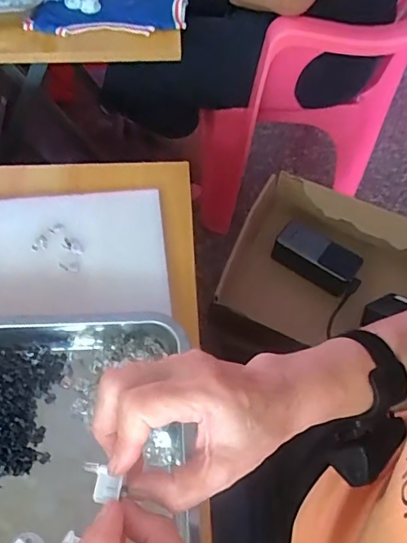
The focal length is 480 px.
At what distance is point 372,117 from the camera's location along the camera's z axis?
1.129 m

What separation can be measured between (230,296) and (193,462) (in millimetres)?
564

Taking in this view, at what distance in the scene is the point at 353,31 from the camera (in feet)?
2.866

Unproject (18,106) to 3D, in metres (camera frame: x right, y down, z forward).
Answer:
(-0.533, -0.465, 1.393)

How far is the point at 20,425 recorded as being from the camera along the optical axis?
44.4 centimetres

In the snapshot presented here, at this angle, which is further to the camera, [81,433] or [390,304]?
[390,304]

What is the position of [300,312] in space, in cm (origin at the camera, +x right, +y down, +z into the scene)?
(15.8, 7.2, 80.8)

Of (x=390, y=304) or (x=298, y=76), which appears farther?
(x=298, y=76)

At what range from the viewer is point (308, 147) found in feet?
4.684

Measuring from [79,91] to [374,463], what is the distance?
1.287m

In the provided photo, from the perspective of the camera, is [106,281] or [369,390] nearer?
[369,390]

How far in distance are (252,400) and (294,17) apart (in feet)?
2.495

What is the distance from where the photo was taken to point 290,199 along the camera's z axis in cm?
86.6

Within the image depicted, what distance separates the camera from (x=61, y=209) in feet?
1.976

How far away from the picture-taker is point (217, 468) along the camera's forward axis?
26.4 cm

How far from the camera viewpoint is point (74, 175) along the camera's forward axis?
647mm

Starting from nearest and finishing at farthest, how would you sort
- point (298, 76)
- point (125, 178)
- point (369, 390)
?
1. point (369, 390)
2. point (125, 178)
3. point (298, 76)

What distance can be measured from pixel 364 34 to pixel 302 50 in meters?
0.101

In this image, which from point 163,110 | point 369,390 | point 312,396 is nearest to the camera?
point 312,396

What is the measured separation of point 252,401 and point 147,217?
0.373 meters

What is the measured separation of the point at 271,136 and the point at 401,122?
1.263 feet

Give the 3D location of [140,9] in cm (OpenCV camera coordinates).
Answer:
(-11.4, -45.4, 89.3)

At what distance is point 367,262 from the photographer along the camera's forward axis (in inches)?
33.07
